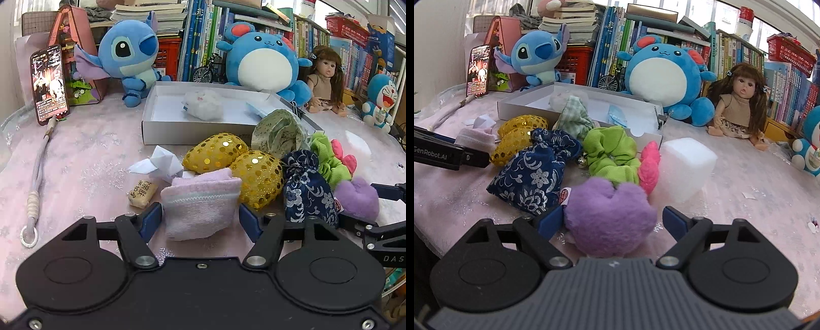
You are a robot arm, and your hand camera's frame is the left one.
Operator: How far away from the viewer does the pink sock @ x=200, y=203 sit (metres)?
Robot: 0.128 metres.
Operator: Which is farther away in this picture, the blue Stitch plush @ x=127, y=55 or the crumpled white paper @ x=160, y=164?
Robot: The blue Stitch plush.
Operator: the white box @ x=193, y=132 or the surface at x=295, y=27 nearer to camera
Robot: The white box @ x=193, y=132.
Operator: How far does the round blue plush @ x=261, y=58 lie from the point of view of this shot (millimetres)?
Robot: 403 millimetres.
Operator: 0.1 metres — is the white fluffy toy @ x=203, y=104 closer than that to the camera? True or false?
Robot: False.
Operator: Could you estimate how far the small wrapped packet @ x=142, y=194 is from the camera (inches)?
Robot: 6.5 inches.
